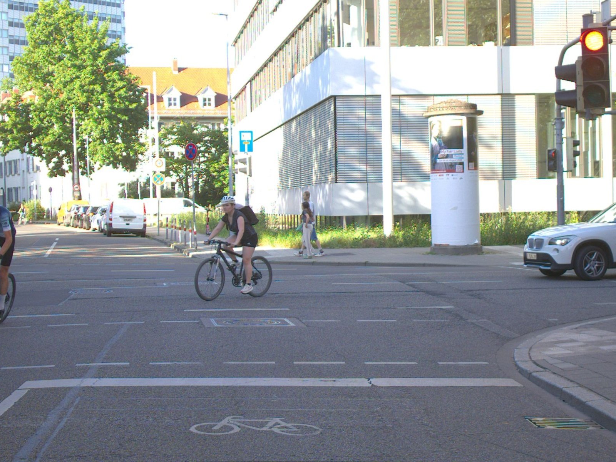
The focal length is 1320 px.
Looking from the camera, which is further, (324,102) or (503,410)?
(324,102)

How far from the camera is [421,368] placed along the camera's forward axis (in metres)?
12.7

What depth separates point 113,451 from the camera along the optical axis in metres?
8.30

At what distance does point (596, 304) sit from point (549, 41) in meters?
29.9

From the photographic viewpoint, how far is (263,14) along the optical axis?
79.0 meters

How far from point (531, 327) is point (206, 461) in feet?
29.6

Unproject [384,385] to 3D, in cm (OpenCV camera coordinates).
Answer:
(66, 133, 1143)

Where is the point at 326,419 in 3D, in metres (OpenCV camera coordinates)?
(0.14, 1.37, 9.67)

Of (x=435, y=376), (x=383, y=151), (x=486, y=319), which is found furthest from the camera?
(x=383, y=151)

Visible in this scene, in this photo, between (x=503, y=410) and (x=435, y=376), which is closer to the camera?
(x=503, y=410)

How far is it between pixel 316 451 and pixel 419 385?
3.09m

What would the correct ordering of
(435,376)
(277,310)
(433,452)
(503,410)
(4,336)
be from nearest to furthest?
(433,452), (503,410), (435,376), (4,336), (277,310)

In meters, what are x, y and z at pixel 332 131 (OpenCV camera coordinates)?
(0.95, -3.79, 50.57)

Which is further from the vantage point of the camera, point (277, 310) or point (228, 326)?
point (277, 310)

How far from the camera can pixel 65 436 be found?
8.79 metres

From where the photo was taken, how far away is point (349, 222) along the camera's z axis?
48.2m

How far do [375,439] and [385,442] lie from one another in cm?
12

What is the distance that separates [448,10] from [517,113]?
6612mm

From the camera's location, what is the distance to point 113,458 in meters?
8.15

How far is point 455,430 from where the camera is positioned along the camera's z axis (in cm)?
923

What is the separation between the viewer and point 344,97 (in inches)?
1864

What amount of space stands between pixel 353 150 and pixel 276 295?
26.2 meters

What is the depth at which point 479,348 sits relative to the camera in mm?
14276
